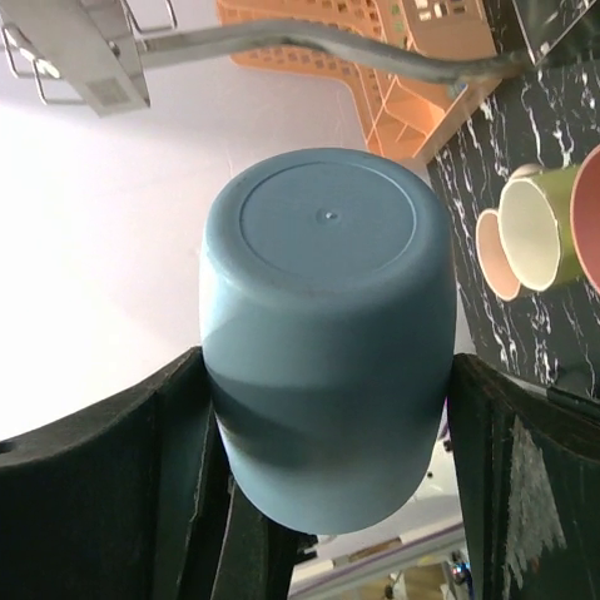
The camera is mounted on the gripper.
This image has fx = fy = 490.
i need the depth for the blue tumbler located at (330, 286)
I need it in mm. 98mm from the camera.
